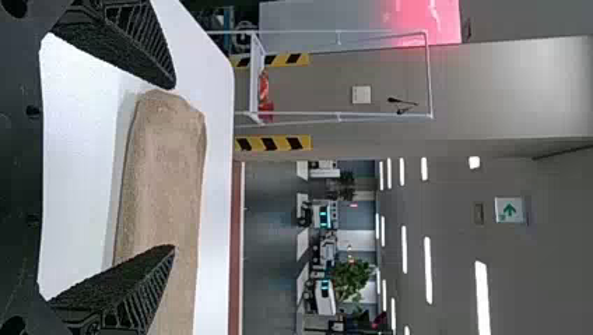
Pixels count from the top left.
depth reading for the point at 547,50 (centimeters): 197
estimated 3D distance, the point at 529,196 to the point at 355,247 (centimeters): 947
direct distance the point at 526,143–the point at 547,50 (centimeters): 61
depth at the point at 270,85 (centimeters): 226
farther from lens, the point at 526,143 or the point at 550,306: point at 550,306
viewer distance to the point at 355,247 (centimeters): 1174
